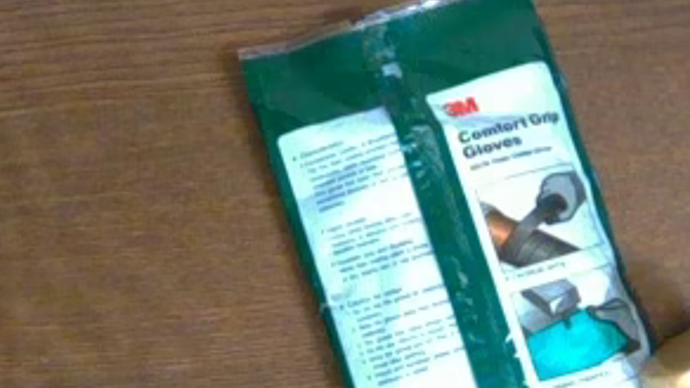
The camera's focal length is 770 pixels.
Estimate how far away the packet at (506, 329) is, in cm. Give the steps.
True span ≈ 12.8 cm
Opposite edges: (348, 380), (630, 291)
Span in the image = √((630 - 348)² + (380 - 291)²) = 296 px
Distance = focal length × true span / span in the image = 770 × 12.8 / 296 = 33.3 cm
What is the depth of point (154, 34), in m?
0.375
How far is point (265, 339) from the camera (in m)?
0.350
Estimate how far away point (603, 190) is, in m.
0.349
